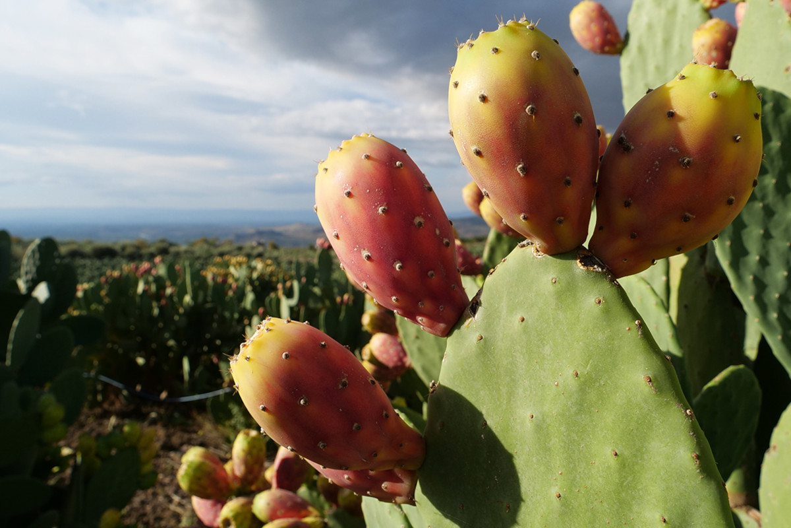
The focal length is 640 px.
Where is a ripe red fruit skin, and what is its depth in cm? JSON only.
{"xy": [390, 231], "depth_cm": 24.0}
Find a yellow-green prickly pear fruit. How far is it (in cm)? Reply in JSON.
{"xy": [527, 133], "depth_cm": 21.5}
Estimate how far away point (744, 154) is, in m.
0.215
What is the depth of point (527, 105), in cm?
21.2
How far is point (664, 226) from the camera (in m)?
0.227
